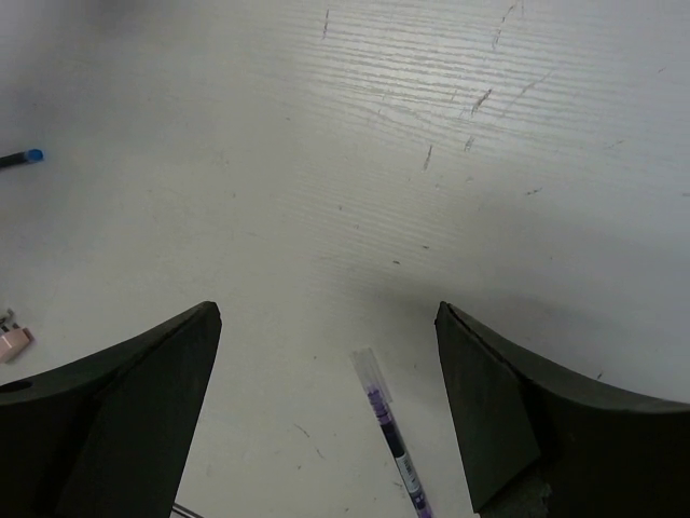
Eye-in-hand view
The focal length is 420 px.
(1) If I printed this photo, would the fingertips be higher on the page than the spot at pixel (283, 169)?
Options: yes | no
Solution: no
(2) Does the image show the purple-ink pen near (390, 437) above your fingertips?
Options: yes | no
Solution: no
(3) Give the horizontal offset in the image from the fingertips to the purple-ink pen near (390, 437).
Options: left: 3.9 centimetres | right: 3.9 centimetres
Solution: right: 3.9 centimetres
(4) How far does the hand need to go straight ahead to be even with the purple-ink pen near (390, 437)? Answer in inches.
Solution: 0.6 inches
